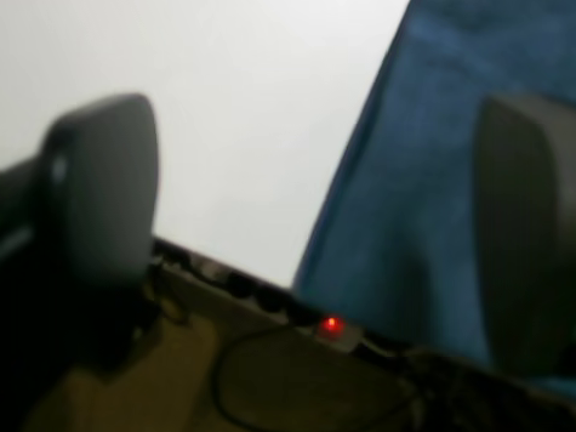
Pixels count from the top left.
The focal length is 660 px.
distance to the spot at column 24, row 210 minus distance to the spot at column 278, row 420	-92.0cm
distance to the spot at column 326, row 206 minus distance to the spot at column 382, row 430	-84.1cm
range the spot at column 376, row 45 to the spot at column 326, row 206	4.0cm
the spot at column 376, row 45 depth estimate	15.4cm
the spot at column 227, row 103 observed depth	15.6cm
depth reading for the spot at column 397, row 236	15.4cm
